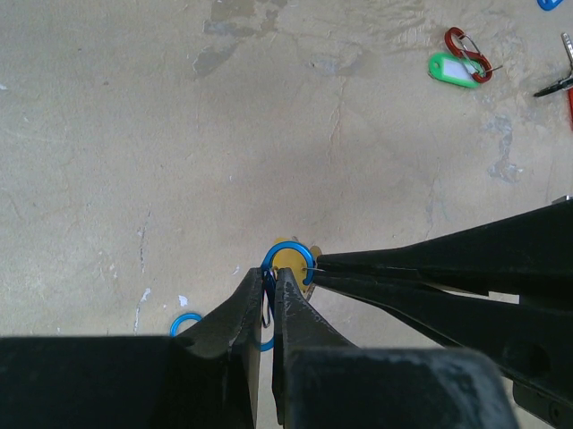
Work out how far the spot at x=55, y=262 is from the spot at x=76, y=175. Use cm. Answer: Measured point to point, the spot at x=55, y=262 and the spot at x=76, y=175 are 5.0 cm apart.
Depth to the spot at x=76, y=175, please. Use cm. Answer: The range from the camera to the spot at x=76, y=175 is 19.7 cm.
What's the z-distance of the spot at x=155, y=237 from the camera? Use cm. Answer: The camera sees the spot at x=155, y=237 at a depth of 20.9 cm.
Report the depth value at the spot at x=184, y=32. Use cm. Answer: The estimated depth of the spot at x=184, y=32 from the camera is 21.6 cm.
